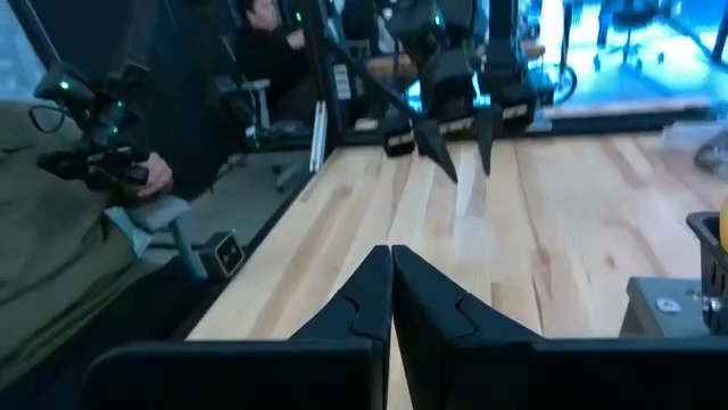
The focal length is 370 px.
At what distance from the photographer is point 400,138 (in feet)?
1.519

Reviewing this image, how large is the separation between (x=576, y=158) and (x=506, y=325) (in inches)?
25.91

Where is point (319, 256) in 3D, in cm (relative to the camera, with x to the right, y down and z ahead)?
(-5.9, 7.0, 50.5)

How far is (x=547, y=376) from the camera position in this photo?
0.036m

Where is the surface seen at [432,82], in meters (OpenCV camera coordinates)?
(0.081, -0.141, 0.427)

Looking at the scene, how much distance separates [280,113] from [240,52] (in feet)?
1.451

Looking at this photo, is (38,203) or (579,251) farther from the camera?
(38,203)

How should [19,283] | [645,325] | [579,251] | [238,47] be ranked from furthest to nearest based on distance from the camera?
[238,47]
[19,283]
[579,251]
[645,325]

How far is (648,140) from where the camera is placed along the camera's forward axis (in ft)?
2.062

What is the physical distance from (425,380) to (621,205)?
1.774ft

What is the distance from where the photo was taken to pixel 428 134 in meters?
0.443

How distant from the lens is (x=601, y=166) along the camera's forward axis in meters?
0.585

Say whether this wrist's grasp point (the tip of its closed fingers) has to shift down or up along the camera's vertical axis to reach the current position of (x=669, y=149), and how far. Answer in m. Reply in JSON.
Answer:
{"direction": "up", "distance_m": 0.108}

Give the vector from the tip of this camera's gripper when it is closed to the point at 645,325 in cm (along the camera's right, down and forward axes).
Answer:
(13.6, 4.4, 8.2)

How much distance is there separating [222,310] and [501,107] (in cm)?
41.0

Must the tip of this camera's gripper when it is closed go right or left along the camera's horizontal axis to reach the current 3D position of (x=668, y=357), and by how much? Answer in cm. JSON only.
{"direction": "right", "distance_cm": 1.9}

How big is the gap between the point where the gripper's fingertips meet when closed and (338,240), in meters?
0.423

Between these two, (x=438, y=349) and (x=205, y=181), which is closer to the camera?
(x=438, y=349)

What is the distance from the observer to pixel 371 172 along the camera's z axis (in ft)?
2.297

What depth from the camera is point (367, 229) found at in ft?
1.775

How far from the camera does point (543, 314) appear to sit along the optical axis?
0.375m

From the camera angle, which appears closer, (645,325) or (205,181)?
(645,325)

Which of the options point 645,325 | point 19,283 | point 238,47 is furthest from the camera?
point 238,47

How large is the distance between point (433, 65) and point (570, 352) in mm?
437

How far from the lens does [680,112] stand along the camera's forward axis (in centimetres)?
65.4

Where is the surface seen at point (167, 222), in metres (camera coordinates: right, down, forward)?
(-0.431, 0.038, 0.816)

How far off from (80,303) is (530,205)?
74.3 centimetres
